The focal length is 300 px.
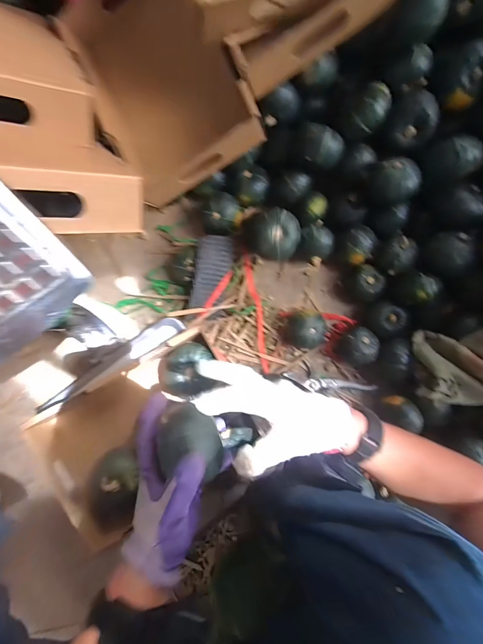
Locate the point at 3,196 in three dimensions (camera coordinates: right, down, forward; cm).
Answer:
(-19.1, -10.0, 24.3)

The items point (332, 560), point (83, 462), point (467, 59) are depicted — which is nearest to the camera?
point (332, 560)

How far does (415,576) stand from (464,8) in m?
0.645

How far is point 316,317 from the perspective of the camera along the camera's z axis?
55.7cm

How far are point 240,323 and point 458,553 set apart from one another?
45.5 cm

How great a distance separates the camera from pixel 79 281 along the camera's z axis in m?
0.299

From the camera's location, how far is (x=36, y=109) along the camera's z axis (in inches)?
15.41

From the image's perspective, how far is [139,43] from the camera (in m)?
0.541

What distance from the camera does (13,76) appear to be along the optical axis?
14.42 inches

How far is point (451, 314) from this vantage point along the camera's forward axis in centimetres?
52.1

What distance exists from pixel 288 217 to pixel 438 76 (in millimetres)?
317

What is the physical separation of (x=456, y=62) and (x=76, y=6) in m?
0.580

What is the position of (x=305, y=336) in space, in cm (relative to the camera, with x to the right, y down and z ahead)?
(11.9, 2.7, 56.4)

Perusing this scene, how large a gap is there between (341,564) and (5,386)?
641mm

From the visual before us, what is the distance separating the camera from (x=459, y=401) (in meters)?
0.495

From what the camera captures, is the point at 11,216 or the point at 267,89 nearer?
the point at 11,216

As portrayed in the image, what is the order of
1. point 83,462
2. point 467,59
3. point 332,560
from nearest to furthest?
point 332,560 → point 467,59 → point 83,462

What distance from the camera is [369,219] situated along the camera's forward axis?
0.551m

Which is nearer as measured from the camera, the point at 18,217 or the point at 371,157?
the point at 18,217

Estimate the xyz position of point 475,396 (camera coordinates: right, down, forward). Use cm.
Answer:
(37.6, 12.0, 48.1)

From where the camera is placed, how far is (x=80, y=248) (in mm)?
592

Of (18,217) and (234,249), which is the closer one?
(18,217)

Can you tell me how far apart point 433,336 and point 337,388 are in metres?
0.193
